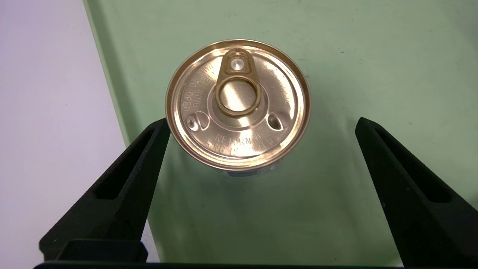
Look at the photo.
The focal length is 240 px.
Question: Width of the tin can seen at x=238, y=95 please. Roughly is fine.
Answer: 0.06 m

